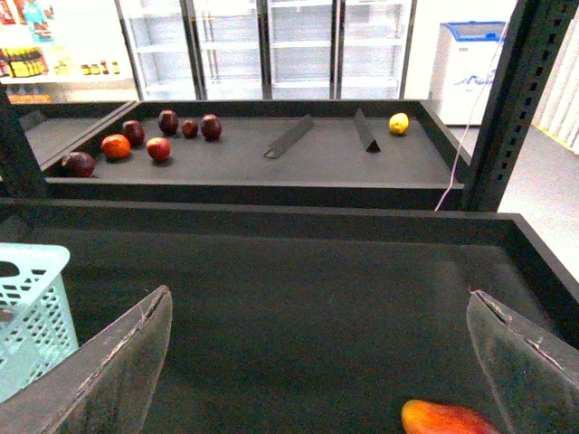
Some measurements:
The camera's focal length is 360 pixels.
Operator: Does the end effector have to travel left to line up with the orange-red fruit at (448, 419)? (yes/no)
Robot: No.
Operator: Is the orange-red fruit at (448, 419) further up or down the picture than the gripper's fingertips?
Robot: Down.
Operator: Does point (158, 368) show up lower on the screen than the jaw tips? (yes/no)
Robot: Yes.
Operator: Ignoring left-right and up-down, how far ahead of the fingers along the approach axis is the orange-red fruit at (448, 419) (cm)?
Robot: 17.8 centimeters.
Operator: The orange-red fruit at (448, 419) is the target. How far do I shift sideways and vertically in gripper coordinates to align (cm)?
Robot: 18.3 centimeters right / 35.3 centimeters down.
